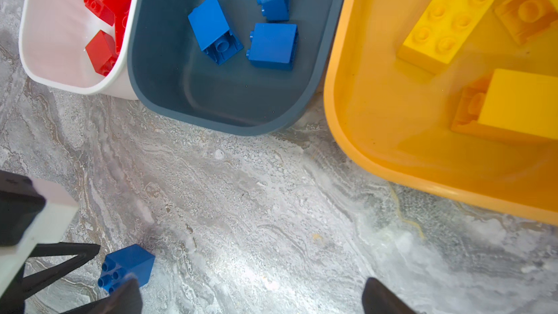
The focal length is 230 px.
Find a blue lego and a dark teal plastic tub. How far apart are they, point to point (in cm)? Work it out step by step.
Blue lego: pixel (219, 44), depth ≈ 21.6 cm
Dark teal plastic tub: pixel (238, 98), depth ≈ 22.5 cm
Gap across the image ≈ 4.9 cm
Depth gap = 22.5 - 21.6 = 0.9 cm
Straight-line distance = sqrt(gap across the image^2 + depth gap^2) = sqrt(4.9^2 + 0.9^2) = 5.0 cm
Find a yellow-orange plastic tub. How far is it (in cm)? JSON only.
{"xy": [391, 105], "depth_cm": 18.0}
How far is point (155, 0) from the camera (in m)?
0.199
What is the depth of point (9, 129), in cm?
36.3
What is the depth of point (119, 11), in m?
0.245
